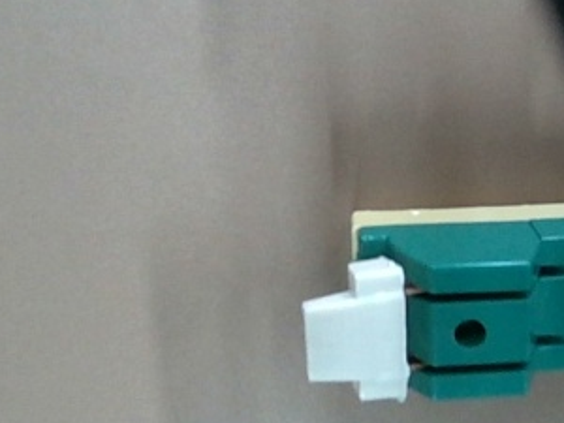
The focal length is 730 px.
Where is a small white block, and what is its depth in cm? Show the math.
Pixel: (354, 329)
Edge pixels: (352, 263), (359, 396)
Size in pixels = √((359 − 352)² + (396 − 263)²) = 133 px
Actual size ≈ 3.7 cm
Distance = focal length × actual size / size in pixels = 730 × 3.7 / 133 = 20.3 cm
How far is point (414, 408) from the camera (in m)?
0.25
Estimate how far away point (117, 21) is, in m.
0.22
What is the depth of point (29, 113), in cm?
22.3
